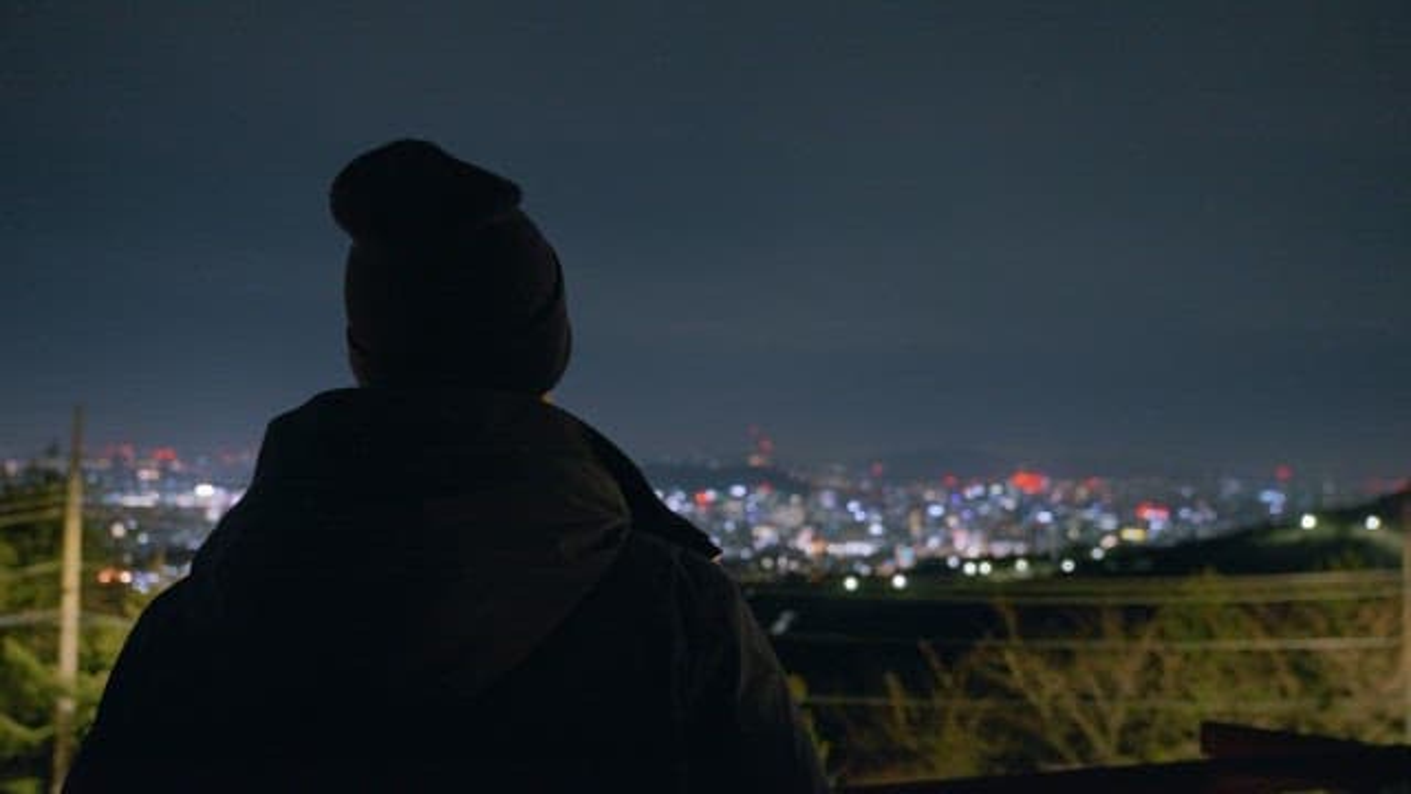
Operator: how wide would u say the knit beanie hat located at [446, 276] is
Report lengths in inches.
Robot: 8.7 inches
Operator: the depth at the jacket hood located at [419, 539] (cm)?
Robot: 192.6 centimetres
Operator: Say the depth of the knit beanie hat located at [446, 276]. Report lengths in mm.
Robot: 2082 millimetres
